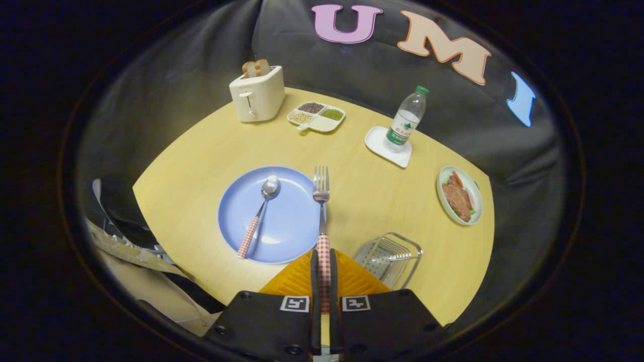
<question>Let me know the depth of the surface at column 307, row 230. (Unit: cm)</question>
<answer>29.0 centimeters</answer>
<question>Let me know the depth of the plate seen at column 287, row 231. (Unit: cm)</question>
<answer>29.1 centimeters</answer>
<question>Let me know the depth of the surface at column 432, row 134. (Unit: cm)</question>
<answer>52.8 centimeters</answer>
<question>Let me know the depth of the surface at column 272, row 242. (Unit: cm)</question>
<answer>27.6 centimeters</answer>
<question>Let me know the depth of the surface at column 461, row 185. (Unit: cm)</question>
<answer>35.0 centimeters</answer>
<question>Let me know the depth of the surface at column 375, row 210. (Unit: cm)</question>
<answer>33.6 centimeters</answer>
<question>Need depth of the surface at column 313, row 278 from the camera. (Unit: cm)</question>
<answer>9.4 centimeters</answer>
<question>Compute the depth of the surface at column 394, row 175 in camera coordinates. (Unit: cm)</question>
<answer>39.1 centimeters</answer>
